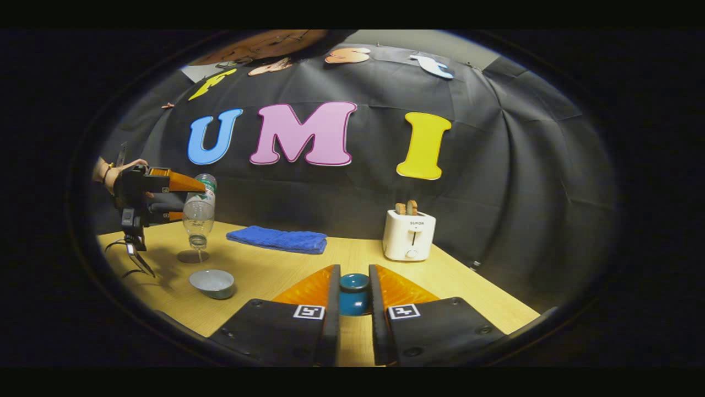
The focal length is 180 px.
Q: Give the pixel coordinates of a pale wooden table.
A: (264, 275)
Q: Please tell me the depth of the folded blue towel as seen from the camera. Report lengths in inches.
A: About 21.1 in.
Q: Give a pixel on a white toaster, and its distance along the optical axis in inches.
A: (408, 235), 17.8 in
